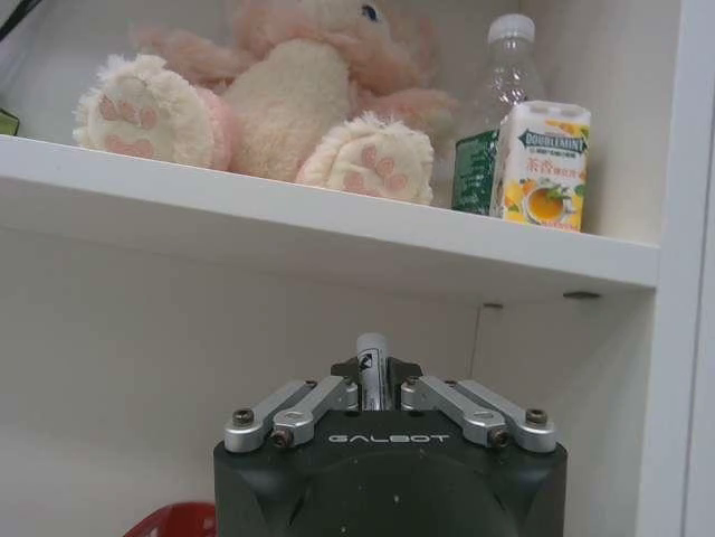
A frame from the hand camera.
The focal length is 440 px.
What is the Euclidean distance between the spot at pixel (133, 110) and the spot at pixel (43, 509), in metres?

My estimate is 0.378 m.

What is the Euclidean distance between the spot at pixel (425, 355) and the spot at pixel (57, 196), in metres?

My estimate is 0.315 m.

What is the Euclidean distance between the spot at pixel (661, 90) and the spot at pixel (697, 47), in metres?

My estimate is 0.021 m.

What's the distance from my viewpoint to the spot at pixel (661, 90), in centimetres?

20.1 cm.

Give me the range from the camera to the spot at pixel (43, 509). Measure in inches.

Estimated at 15.2 in.

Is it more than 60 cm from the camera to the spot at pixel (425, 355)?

No.

